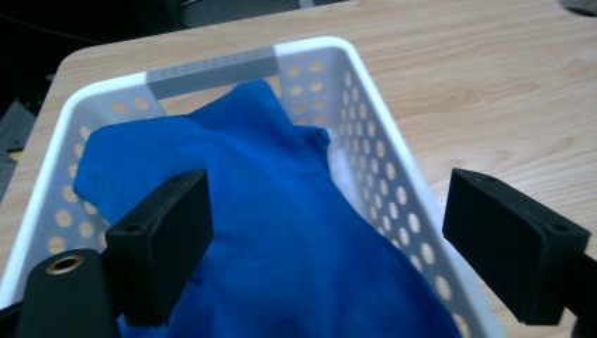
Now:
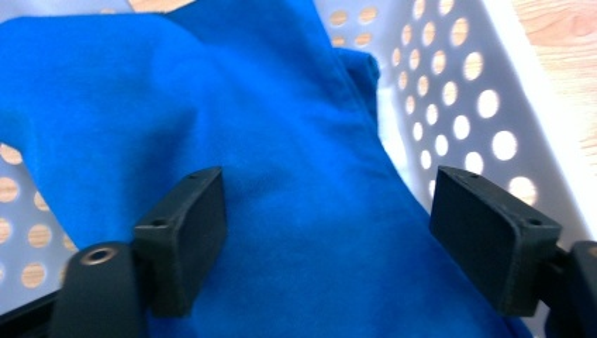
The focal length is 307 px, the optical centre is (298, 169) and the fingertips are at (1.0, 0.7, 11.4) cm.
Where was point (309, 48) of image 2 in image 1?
[277, 127]
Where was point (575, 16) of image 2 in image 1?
[467, 91]
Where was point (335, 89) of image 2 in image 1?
[298, 151]
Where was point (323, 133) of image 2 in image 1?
[292, 180]
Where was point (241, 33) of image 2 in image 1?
[234, 122]
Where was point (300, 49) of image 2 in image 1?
[272, 128]
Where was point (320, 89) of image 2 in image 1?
[288, 152]
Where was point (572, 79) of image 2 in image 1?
[471, 132]
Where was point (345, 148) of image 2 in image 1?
[309, 190]
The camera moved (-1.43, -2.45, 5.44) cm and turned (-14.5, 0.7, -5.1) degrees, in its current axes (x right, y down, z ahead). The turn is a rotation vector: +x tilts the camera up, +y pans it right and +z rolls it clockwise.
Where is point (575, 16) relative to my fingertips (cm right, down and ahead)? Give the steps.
Same point in image 1: (467, 91)
Lens distortion: small
Without the rotation = (467, 91) rotated by (14.5, -0.7, 5.1) degrees = (489, 19)
Shift in x = 489 - 575 = -86 px
Pixels from centre = 489 - 298 = 191 px
Depth = (focal length * move right - pixels from centre * move ahead) / shift = (307 * (-1.43) - 191 * 5.44) / (-86) = (-439.01 - 1039.04) / (-86) = -1478.05 / (-86) = 17.2 cm
Right of the camera: about 15.6 cm
Down from the camera: about -8.7 cm
Offset = (right, down, depth) - fingertips = (15.6, -8.7, 17.2) - (1.0, 0.7, 11.4) = (14.6, -9.4, 5.8) cm
If I closed now, would that point be between the fingertips? no
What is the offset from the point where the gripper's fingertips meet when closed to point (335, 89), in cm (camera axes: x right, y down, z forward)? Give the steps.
Same point in image 1: (298, 151)
Lens distortion: small
Without the rotation = (298, 151) rotated by (14.5, -0.7, 5.1) degrees = (299, 70)
Shift in x = 299 - 335 = -36 px
Pixels from centre = 299 - 298 = 1 px
Depth = (focal length * move right - pixels from centre * move ahead) / shift = (307 * (-1.43) - 1 * 5.44) / (-36) = (-439.01 - 5.44) / (-36) = -444.45 / (-36) = 12.3 cm
Right of the camera = (x - centre x) * depth / focal length = (335 - 298) * 12.3 / 307 = 1.5 cm
Down from the camera = (y - centre y) * depth / focal length = (89 - 169) * 12.3 / 307 = -3.2 cm
Offset = (right, down, depth) - fingertips = (1.5, -3.2, 12.3) - (1.0, 0.7, 11.4) = (0.5, -3.9, 0.9) cm
If I closed now, would that point be between the fingertips? no
